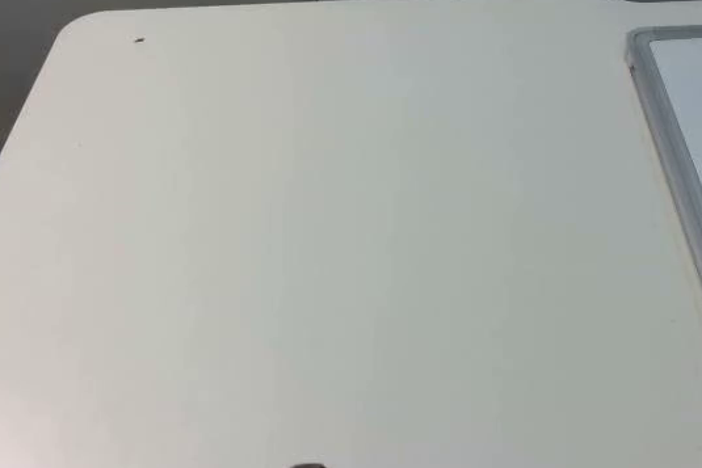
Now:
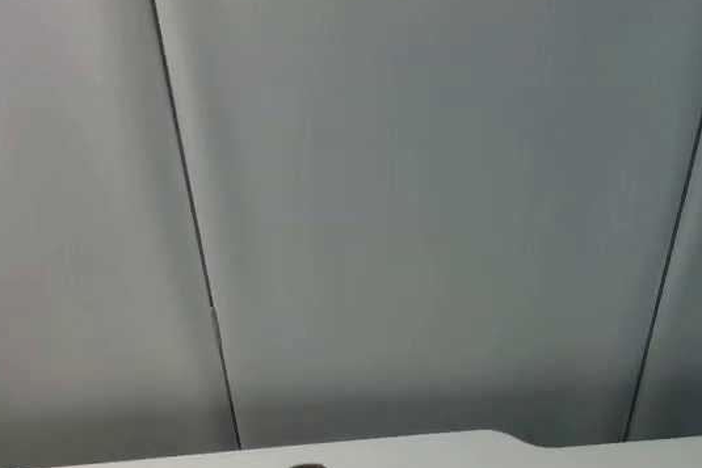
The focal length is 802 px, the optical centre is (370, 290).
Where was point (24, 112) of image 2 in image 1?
out of view
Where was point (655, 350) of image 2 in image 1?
out of view
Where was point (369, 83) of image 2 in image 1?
out of view
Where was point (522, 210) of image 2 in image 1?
out of view
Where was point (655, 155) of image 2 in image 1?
out of view
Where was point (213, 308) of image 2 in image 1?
out of view
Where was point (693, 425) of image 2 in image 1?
out of view
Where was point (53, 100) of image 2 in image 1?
out of view
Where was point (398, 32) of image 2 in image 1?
out of view
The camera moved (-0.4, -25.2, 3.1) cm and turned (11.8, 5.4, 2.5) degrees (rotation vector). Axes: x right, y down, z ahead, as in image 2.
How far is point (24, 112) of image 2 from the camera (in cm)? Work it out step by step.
In image 1: out of view, so can't triangulate
Depth ≈ 58.2 cm
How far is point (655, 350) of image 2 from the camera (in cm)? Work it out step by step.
In image 1: out of view, so can't triangulate
Depth ≈ 76.7 cm
